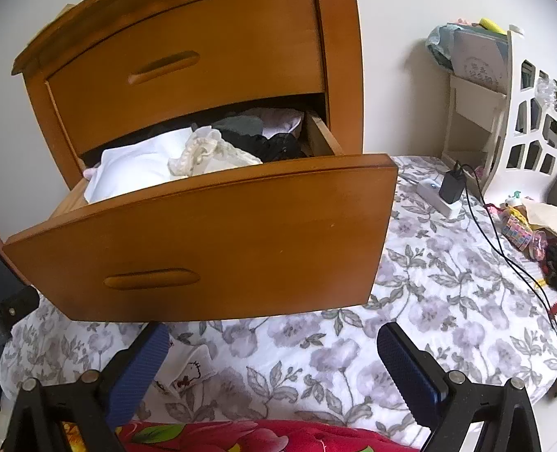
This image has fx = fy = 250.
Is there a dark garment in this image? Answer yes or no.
Yes.
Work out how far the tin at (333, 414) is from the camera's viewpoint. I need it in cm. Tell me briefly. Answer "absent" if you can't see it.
absent
